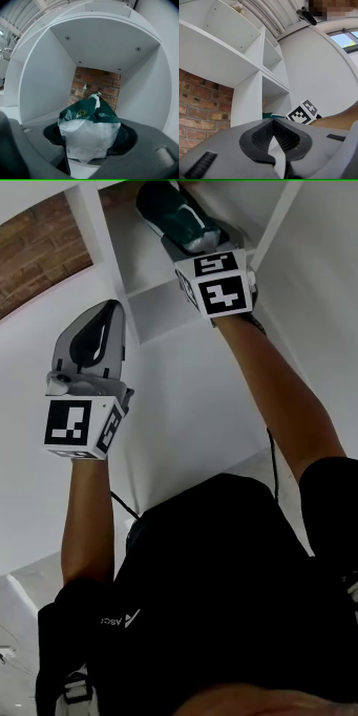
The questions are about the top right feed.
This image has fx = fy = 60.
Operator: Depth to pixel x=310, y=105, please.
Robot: About 15cm from the camera.
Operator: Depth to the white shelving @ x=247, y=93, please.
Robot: About 22cm from the camera.
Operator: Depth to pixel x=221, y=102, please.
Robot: About 33cm from the camera.
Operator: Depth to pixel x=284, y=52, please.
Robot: About 110cm from the camera.
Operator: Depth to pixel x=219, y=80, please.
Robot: About 26cm from the camera.
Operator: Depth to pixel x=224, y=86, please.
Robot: About 37cm from the camera.
